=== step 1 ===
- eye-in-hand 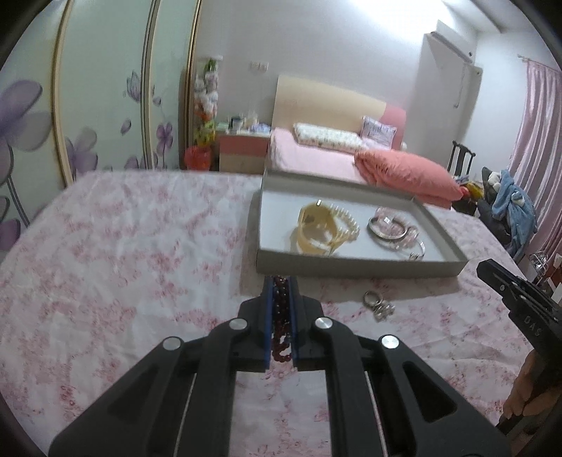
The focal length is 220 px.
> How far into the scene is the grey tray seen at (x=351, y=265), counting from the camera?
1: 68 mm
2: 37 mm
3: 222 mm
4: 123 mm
3
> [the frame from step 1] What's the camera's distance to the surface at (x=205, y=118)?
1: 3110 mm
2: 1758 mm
2
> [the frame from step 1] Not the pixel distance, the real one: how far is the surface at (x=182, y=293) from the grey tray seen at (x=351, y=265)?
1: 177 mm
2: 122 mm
1
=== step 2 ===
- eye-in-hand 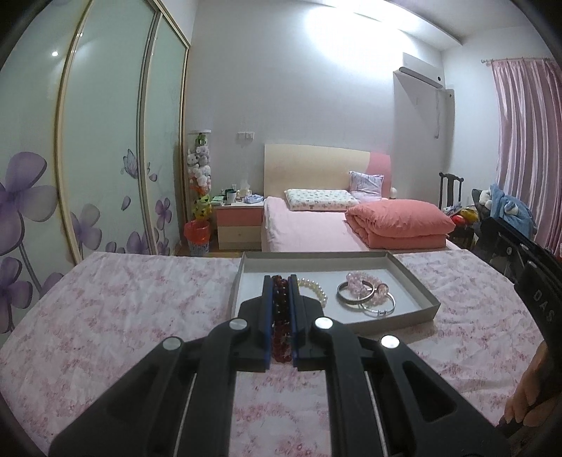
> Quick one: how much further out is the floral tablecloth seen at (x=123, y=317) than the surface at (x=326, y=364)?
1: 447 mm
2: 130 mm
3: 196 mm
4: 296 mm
3
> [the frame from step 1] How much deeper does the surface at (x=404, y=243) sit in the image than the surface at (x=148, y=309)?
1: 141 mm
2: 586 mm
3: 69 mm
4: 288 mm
1
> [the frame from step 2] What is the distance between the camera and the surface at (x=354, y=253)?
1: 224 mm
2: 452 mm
2
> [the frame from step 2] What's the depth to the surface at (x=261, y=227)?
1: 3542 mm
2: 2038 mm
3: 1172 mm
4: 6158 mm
2
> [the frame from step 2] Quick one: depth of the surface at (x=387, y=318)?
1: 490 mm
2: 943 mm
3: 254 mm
3
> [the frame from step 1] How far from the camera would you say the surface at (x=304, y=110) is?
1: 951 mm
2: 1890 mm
2
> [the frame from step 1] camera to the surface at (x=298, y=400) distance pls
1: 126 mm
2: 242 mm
1
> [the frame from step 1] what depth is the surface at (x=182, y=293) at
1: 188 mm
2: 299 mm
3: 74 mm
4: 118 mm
1
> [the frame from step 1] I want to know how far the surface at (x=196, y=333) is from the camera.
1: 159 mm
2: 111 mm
1
